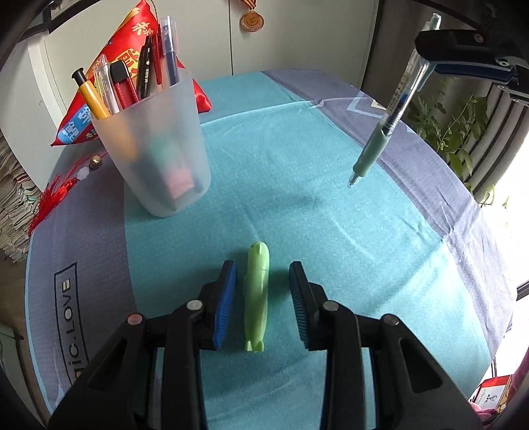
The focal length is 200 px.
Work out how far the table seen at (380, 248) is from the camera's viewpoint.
13.6 cm

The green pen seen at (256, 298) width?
1.4 cm

